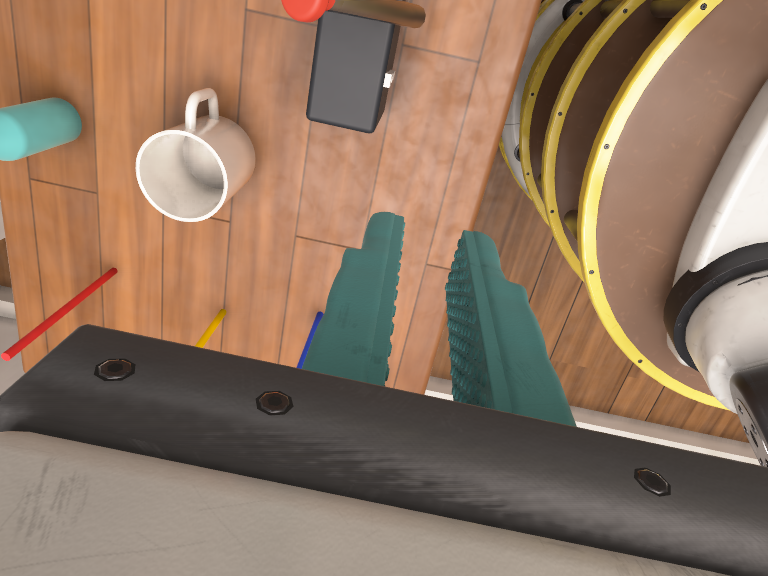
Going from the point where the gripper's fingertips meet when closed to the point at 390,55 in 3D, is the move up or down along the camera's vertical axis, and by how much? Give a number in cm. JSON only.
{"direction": "up", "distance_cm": 21.2}

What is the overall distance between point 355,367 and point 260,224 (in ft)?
2.120

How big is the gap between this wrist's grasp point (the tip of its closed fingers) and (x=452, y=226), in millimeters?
521

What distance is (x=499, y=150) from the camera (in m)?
1.450

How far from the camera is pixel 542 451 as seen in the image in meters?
0.071

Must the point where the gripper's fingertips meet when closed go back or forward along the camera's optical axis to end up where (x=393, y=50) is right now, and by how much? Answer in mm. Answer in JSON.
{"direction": "forward", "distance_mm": 363}

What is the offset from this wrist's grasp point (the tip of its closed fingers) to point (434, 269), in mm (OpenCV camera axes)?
(54, -13, 540)

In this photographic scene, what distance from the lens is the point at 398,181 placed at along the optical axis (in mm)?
675

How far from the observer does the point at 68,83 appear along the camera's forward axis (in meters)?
0.651

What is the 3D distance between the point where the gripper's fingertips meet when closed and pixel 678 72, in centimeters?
48.3

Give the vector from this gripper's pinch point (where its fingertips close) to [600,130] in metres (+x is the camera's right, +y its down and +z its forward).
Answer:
(0.217, -0.157, 0.387)

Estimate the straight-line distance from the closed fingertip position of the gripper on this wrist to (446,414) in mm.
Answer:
115

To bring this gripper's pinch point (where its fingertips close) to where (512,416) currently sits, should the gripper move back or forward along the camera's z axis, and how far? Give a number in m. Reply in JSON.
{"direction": "back", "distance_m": 0.108}

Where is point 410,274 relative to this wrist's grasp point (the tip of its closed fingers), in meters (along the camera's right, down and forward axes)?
(0.022, -0.007, 0.546)

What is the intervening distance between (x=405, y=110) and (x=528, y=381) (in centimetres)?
57.9

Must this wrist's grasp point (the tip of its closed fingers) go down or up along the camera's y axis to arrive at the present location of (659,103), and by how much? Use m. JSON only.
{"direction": "up", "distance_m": 0.175}

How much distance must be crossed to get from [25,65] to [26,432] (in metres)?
0.762

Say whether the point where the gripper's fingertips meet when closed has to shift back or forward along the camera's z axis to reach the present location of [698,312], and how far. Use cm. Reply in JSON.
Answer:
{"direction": "forward", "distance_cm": 37.4}

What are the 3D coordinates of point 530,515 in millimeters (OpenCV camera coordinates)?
(17, 26, 61)

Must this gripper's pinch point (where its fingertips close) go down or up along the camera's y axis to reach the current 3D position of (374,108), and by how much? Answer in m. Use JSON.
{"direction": "up", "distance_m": 0.161}
